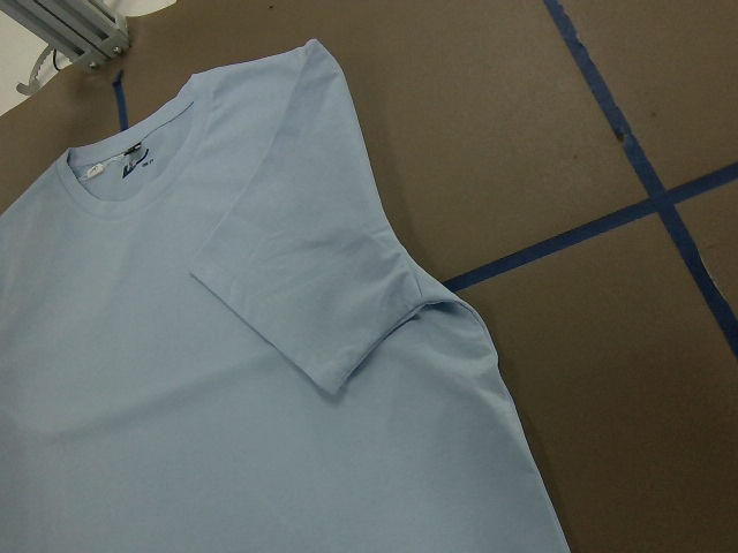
### Of pixel (296, 472) and pixel (93, 148), which sits deeper in the scene?
pixel (93, 148)

### Tell me the distance between pixel (431, 84) and pixel (672, 326). In m, please. Just the number.
0.246

### Which is nearer in depth, pixel (431, 84) or pixel (466, 309)?
pixel (466, 309)

